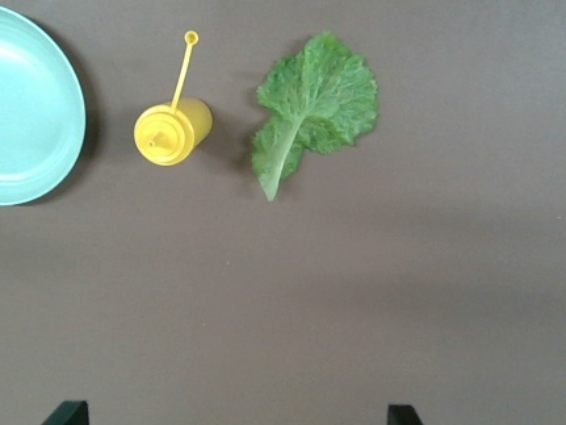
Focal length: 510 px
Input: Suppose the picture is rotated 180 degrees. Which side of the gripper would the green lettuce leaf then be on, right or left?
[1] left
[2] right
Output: 1
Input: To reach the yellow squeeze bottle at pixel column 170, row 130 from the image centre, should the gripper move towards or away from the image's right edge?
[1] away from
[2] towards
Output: 1
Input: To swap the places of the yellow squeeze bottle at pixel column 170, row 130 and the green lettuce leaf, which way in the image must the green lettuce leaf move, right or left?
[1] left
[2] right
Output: 1
